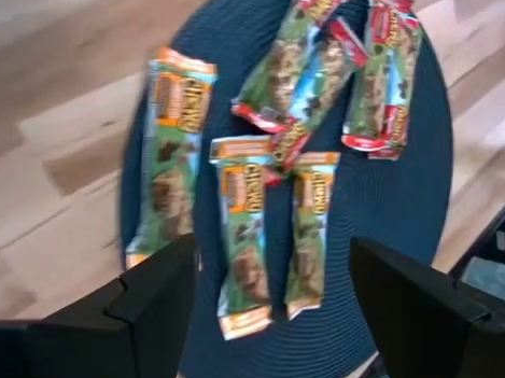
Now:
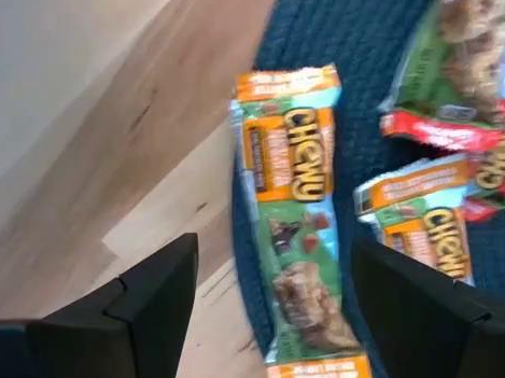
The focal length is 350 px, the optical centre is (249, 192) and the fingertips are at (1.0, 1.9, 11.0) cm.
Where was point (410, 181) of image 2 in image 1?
[241, 145]
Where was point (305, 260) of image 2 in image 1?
[177, 169]
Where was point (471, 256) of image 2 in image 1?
[264, 202]
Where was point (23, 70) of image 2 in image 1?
out of view
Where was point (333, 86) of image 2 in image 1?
[213, 74]
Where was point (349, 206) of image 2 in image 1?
[207, 146]
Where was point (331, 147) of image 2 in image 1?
[206, 105]
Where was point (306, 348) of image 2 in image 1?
[161, 237]
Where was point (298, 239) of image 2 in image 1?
[176, 154]
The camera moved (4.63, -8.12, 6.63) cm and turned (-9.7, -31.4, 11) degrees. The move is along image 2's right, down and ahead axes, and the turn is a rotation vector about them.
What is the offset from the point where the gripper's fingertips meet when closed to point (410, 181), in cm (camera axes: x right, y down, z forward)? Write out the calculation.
Same point in image 1: (241, 145)
Lens distortion: small
Without the rotation = (241, 145) rotated by (9.7, 31.4, -11) degrees = (437, 51)
Parallax in y = 51 - 181 = -130 px
Pixels from centre = 51 - 192 = -141 px
Depth = (focal length * move down - pixels from centre * move ahead) / parallax = (350 * (-8.12) - (-141) * 6.63) / (-130) = (-2842 - (-934.83)) / (-130) = -1907.17 / (-130) = 14.7 cm
Right of the camera = (x - centre x) * depth / focal length = (410 - 249) * 14.7 / 350 = 6.8 cm
Down from the camera = (y - centre y) * depth / focal length = (181 - 192) * 14.7 / 350 = -0.5 cm
Offset = (right, down, depth) - fingertips = (6.8, -0.5, 14.7) - (1.0, 1.9, 11.0) = (5.8, -2.4, 3.7) cm
Between the fingers? no
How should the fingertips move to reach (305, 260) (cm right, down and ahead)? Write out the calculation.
Same point in image 1: (177, 169)
Lens distortion: small
Without the rotation = (177, 169) rotated by (9.7, 31.4, -11) degrees = (365, 101)
Parallax in y = 101 - 260 = -159 px
Pixels from centre = 101 - 192 = -91 px
Depth = (focal length * move down - pixels from centre * move ahead) / parallax = (350 * (-8.12) - (-91) * 6.63) / (-159) = (-2842 - (-603.33)) / (-159) = -2238.67 / (-159) = 14.1 cm
Right of the camera = (x - centre x) * depth / focal length = (305 - 249) * 14.1 / 350 = 2.3 cm
Down from the camera = (y - centre y) * depth / focal length = (260 - 192) * 14.1 / 350 = 2.7 cm
Offset = (right, down, depth) - fingertips = (2.3, 2.7, 14.1) - (1.0, 1.9, 11.0) = (1.3, 0.8, 3.1) cm
Between the fingers? no
